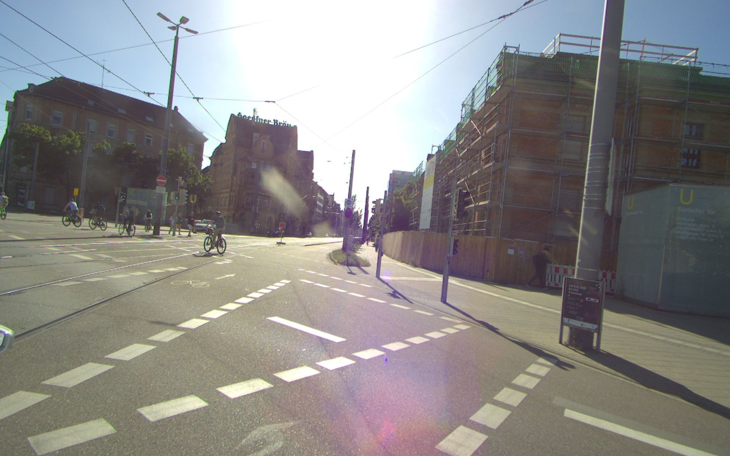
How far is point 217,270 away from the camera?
36.5 feet

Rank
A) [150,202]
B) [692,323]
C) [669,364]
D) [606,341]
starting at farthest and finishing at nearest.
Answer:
1. [150,202]
2. [692,323]
3. [606,341]
4. [669,364]

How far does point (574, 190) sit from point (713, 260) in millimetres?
9767

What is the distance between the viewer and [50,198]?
53976 millimetres

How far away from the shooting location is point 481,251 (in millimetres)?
18171

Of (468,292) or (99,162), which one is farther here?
(99,162)

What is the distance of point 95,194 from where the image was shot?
57500 mm

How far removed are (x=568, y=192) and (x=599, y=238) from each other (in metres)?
16.5

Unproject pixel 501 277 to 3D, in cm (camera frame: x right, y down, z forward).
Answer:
(631, 177, 1756)

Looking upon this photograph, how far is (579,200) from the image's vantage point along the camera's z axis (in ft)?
70.6

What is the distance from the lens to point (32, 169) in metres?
47.5

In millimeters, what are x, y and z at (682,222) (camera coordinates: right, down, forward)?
(10530, -497, 12520)

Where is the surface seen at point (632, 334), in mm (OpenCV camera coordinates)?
(5973, 2090, 8432)

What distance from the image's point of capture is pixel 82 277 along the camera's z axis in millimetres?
7618

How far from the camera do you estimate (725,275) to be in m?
12.4

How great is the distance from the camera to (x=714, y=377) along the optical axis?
19.6 feet

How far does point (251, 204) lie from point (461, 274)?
2480 inches

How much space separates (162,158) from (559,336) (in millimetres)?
59879

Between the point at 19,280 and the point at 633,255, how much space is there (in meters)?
18.2

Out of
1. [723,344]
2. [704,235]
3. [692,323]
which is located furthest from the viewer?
[704,235]

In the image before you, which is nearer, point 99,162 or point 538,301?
point 538,301

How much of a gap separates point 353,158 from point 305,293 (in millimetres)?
19132

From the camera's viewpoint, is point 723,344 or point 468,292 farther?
point 468,292
